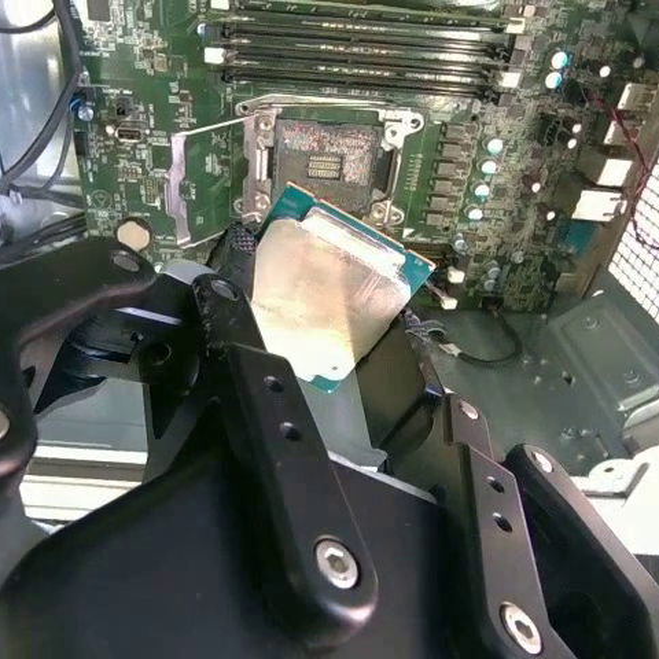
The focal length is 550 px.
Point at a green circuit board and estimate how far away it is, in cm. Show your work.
Location: (383, 109)
Opposite edges: (78, 155), (578, 155)
Span in the image = 578 - 78 = 500 px
True span ≈ 28.3 cm
Distance from the camera = focal length * true span / span in the image = 550 * 28.3 / 500 = 31.1 cm
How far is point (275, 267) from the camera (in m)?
0.14
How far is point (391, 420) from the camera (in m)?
0.13
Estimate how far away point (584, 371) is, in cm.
28.0
